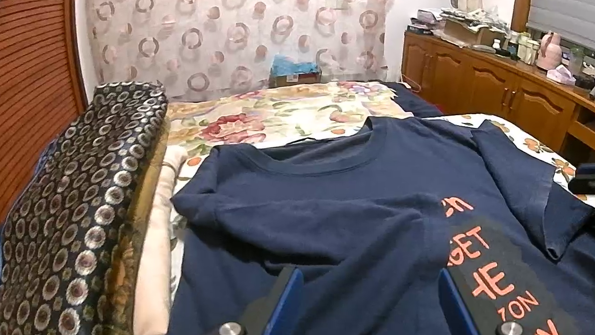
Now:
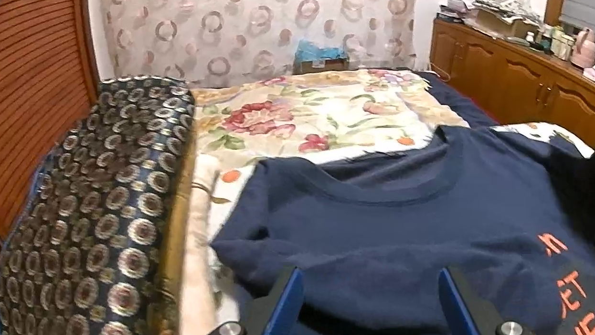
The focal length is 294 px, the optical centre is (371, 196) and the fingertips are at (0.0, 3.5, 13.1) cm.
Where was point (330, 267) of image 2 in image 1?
[251, 209]
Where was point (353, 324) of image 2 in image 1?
[262, 249]
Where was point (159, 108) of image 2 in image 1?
[140, 105]
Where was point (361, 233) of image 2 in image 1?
[286, 194]
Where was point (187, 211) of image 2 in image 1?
[156, 180]
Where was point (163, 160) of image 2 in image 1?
[141, 138]
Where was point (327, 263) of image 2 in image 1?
[250, 206]
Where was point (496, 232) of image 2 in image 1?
[402, 193]
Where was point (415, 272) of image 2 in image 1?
[320, 217]
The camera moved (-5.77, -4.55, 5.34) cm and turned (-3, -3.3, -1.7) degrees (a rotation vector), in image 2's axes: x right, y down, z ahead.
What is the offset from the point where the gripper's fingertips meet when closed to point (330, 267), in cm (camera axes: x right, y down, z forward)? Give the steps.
Match in image 1: (251, 209)
Lens distortion: small
Without the rotation = (251, 209) rotated by (3, 3.3, 1.7) degrees = (270, 190)
Shift in y = 190 - 267 = -77 px
Pixels from centre = 190 - 196 = -6 px
Depth = (focal length · move down - pixels from centre · move ahead) / shift = (294 · (-4.55) - (-6) · 5.34) / (-77) = (-1337.7 - (-32.04)) / (-77) = -1305.66 / (-77) = 17.0 cm
Right of the camera ≈ -2.5 cm
Down from the camera ≈ 4.2 cm
From the fingertips = (right, down, depth) - fingertips = (-2.5, 4.2, 17.0) - (0.0, 3.5, 13.1) = (-2.5, 0.7, 3.9) cm
Would closing now pinch that exact spot? no
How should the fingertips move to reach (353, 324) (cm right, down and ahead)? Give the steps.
Match in image 1: (262, 249)
Lens distortion: small
Without the rotation = (262, 249) rotated by (3, 3.3, 1.7) degrees = (280, 229)
Shift in y = 229 - 324 = -95 px
Pixels from centre = 229 - 196 = 33 px
Depth = (focal length · move down - pixels from centre · move ahead) / shift = (294 · (-4.55) - 33 · 5.34) / (-95) = (-1337.7 - 176.22) / (-95) = -1513.92 / (-95) = 15.9 cm
Right of the camera ≈ -1.1 cm
Down from the camera ≈ 7.5 cm
From the fingertips = (right, down, depth) - fingertips = (-1.1, 7.5, 15.9) - (0.0, 3.5, 13.1) = (-1.1, 4.0, 2.8) cm
Would closing now pinch that exact spot? no
